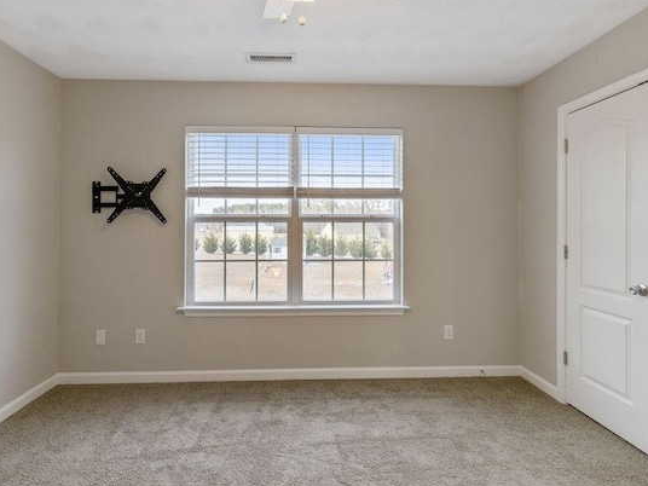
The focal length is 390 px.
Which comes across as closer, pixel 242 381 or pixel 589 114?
pixel 589 114

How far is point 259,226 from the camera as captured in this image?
3420 mm

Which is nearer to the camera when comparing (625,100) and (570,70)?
(625,100)

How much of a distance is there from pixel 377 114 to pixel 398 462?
2.66m

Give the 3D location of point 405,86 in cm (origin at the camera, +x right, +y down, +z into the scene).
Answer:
(71, -137, 349)

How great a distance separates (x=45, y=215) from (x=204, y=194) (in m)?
1.25

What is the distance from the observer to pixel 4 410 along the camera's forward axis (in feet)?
8.46

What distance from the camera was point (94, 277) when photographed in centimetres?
322

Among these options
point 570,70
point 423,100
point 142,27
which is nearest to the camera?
point 142,27

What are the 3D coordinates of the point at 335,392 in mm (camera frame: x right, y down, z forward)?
(86, 1190, 3144)

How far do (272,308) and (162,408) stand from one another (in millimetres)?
1120

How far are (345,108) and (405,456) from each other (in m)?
2.67

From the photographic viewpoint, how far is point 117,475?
6.65ft

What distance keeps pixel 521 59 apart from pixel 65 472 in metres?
3.98

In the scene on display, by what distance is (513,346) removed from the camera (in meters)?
3.60

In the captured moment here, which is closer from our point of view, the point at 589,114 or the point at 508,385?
the point at 589,114

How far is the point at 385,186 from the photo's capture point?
11.5ft

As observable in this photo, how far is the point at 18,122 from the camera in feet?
8.92

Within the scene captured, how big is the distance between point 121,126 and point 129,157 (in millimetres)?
274

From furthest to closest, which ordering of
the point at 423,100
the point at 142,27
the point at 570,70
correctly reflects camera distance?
the point at 423,100, the point at 570,70, the point at 142,27

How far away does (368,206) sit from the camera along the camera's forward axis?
3.51m

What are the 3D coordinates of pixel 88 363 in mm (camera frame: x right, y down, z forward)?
(-1986, 1014, 3217)

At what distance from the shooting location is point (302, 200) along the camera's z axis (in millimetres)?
3446
